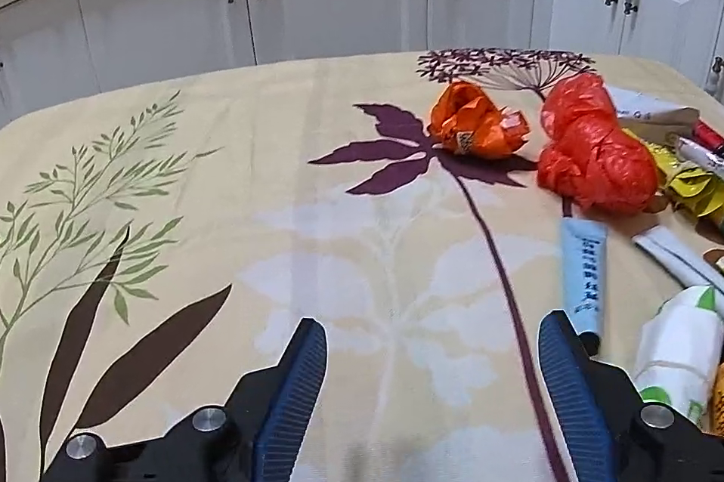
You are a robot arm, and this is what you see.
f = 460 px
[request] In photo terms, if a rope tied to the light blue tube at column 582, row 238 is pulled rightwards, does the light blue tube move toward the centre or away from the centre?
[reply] Away from the centre
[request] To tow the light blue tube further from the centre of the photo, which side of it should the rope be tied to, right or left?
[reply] Right
